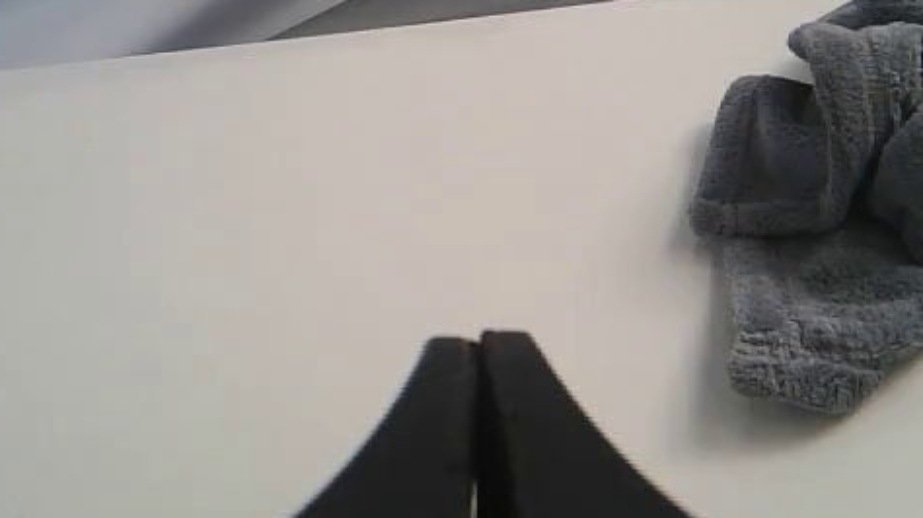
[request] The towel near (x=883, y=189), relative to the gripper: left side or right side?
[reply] right
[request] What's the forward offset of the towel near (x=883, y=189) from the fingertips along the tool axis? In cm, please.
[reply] 28.1
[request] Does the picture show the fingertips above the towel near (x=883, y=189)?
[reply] no
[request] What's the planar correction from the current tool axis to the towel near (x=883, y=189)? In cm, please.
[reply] 17.3 right, then 7.3 down
